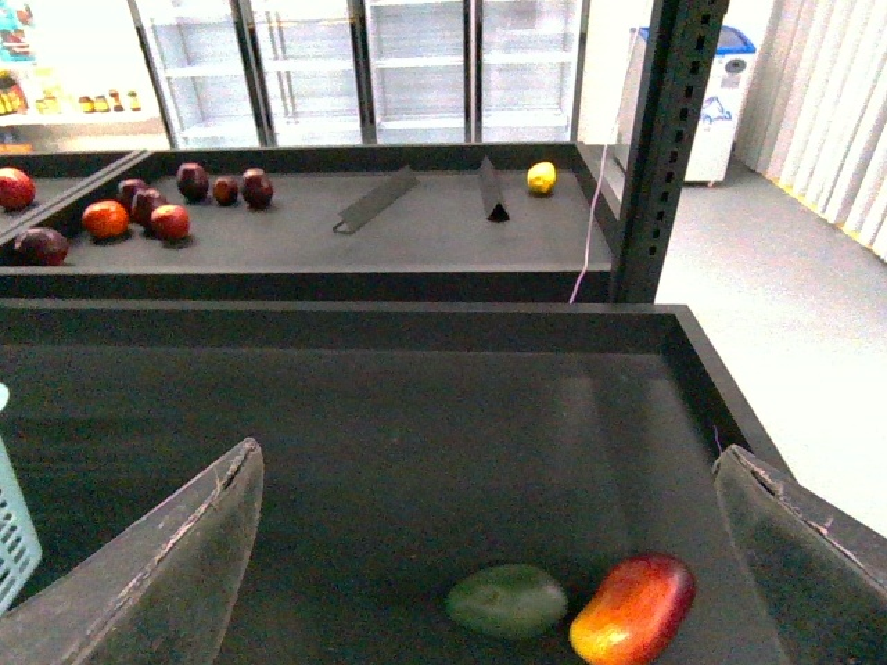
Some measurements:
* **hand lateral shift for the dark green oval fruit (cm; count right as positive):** 4
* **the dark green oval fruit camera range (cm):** 44
